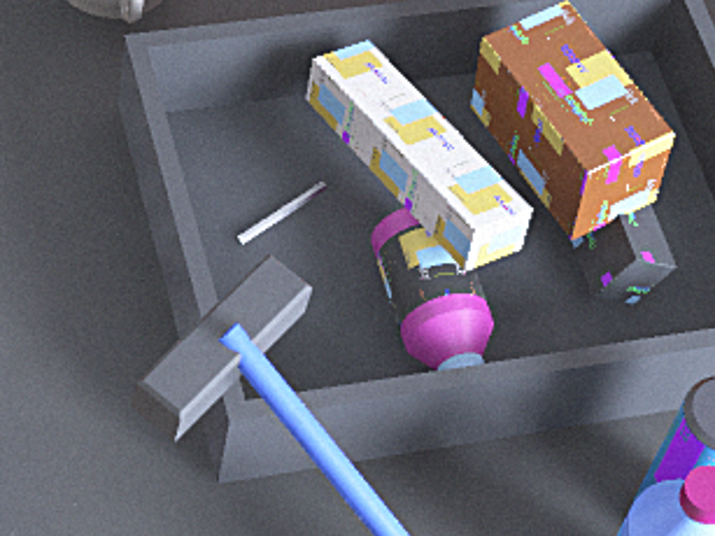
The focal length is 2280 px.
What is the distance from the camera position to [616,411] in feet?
4.795

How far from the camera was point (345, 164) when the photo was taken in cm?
155.3

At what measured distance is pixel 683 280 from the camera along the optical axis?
5.046 feet

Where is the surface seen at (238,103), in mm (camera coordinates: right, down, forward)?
(-82, -113, 1570)

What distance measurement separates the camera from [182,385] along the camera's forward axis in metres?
0.952

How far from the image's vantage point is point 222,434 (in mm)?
1367

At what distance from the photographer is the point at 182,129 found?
155.1cm

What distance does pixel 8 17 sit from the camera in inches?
62.55

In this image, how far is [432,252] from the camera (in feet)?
4.756

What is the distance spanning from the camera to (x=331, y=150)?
5.114 ft
